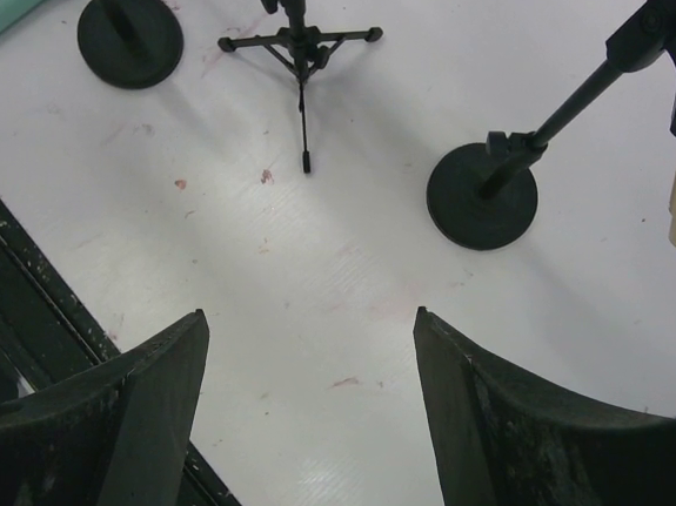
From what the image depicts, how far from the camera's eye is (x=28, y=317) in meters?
0.471

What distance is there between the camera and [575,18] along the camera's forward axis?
533 mm

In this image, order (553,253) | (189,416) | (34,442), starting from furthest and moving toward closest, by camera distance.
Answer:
(553,253), (189,416), (34,442)

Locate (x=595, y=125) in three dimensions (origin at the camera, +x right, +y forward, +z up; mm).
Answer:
(285, 513, 141)

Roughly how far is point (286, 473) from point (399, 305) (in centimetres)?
20.3

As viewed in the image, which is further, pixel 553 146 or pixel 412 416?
pixel 553 146

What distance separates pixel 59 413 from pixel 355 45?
526 millimetres

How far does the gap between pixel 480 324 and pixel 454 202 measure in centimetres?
12.9

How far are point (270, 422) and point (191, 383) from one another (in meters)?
0.359

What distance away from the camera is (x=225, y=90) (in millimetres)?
512

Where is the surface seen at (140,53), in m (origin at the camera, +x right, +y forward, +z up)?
(-0.217, 0.504, 0.220)

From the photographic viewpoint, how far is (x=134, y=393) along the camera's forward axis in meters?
0.090

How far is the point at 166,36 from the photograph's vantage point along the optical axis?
51.0 cm

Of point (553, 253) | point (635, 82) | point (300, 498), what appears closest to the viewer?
point (300, 498)

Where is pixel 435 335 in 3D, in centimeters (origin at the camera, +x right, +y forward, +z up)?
(2.5, 12.1, -2.2)

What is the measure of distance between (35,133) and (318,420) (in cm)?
43.7

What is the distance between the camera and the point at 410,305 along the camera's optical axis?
1.573 feet

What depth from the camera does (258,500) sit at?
17.60 inches

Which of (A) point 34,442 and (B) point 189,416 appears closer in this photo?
(A) point 34,442

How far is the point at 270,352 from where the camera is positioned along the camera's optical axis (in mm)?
469

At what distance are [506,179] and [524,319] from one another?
153mm

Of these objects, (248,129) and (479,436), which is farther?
(248,129)

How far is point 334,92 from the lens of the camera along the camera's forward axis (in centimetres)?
51.4
